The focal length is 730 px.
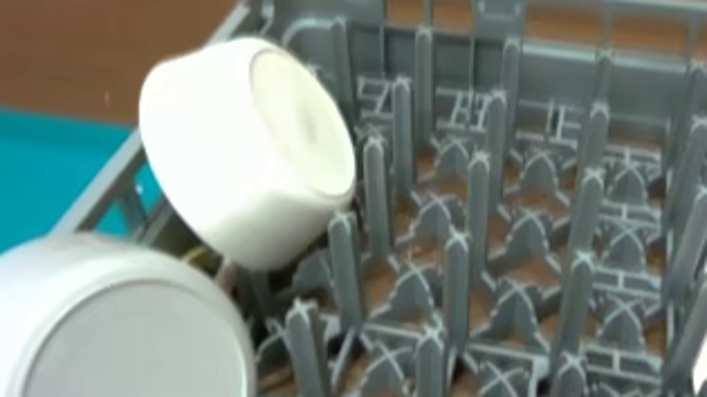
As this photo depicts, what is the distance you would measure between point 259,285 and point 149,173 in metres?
0.079

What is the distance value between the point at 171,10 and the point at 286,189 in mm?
388

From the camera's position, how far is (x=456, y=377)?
0.357m

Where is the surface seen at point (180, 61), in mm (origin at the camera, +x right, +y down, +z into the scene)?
(-80, -65, 353)

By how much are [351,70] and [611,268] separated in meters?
0.214

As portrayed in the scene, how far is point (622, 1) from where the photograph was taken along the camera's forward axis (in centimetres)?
42.9

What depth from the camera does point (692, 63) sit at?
0.436 metres

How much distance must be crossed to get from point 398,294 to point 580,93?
0.662ft

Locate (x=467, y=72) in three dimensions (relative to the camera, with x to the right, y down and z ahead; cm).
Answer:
(8.0, -8.7, 49.8)

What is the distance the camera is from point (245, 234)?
0.337 metres

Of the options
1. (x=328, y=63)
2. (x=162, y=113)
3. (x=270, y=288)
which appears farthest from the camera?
(x=328, y=63)

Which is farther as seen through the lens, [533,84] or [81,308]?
[533,84]

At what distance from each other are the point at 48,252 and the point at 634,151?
0.345m

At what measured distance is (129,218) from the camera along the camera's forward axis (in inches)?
13.42

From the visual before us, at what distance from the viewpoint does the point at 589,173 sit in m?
0.383

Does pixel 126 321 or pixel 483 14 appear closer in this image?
pixel 126 321

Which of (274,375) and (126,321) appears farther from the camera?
(274,375)

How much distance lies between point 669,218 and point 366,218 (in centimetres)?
17.0

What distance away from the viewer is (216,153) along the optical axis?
0.324 meters

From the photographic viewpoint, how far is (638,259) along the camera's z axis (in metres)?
0.380

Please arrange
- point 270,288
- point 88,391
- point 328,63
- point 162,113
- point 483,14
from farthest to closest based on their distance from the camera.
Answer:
point 328,63, point 483,14, point 270,288, point 162,113, point 88,391

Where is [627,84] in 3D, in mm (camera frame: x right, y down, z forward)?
(179, -75, 459)

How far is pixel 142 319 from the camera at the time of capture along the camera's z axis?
255 millimetres
